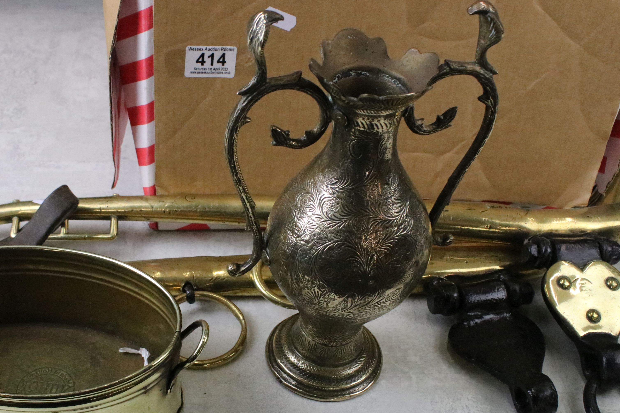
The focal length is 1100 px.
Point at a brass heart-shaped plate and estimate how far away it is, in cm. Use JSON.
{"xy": [588, 296], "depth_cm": 84.6}
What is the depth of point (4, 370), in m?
0.80
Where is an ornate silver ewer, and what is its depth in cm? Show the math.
Pixel: (349, 199)
Opposite edges: (307, 395), (386, 45)
Size in the image = sqrt((386 - 307)**2 + (395 - 45)**2) = 359 px
Actual size ~ 23.6 cm
Depth = focal length * actual size / size in the image = 1100 * 23.6 / 359 = 72.3 cm
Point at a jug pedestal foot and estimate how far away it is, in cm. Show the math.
Pixel: (320, 370)
Opposite edges: (265, 353), (380, 372)
Size in the image = sqrt((380 - 265)**2 + (372 - 353)**2) = 117 px
Actual size ~ 8.7 cm
Depth = focal length * actual size / size in the image = 1100 * 8.7 / 117 = 81.8 cm
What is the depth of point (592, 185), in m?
0.99
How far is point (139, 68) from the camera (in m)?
0.90
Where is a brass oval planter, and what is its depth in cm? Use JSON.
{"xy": [32, 354], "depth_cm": 81.8}
